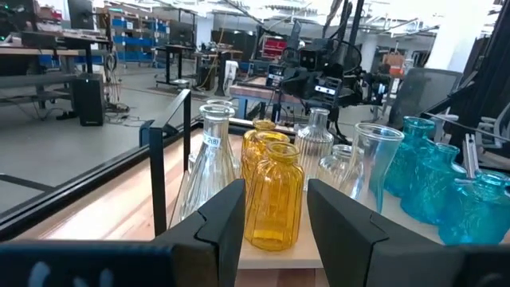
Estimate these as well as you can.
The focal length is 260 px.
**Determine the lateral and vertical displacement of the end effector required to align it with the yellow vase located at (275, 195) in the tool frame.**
right: 0.009 m; down: 0.085 m

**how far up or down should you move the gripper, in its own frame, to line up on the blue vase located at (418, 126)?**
down: 0.056 m

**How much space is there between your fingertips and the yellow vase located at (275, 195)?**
approx 0.161 m

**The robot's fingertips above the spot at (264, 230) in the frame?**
yes

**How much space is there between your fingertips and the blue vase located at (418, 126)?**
approx 0.396 m

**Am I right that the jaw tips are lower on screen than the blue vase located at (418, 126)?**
yes

